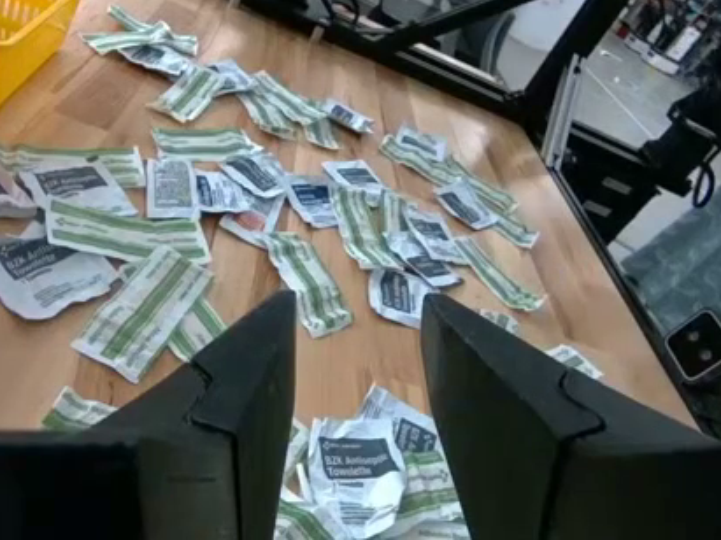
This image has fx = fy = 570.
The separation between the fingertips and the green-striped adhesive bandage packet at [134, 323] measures 19 cm.
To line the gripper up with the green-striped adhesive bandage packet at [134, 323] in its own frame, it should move 10 cm left and 8 cm down.
